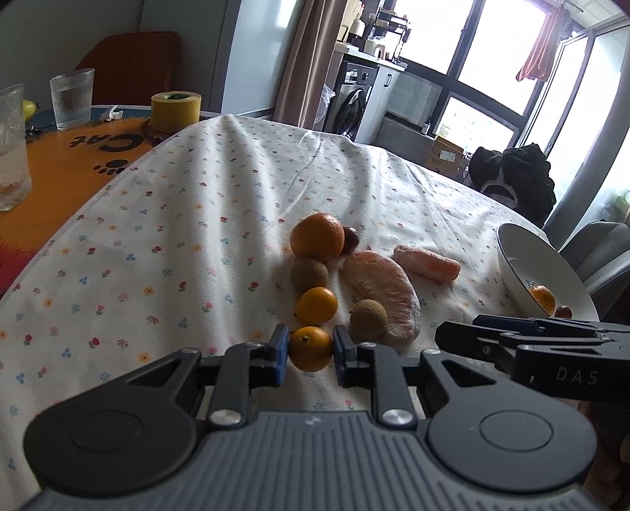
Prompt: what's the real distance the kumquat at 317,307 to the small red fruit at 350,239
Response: About 8 centimetres

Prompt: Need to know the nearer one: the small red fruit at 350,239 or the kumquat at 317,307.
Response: The kumquat

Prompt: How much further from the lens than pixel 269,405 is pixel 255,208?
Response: About 12 centimetres

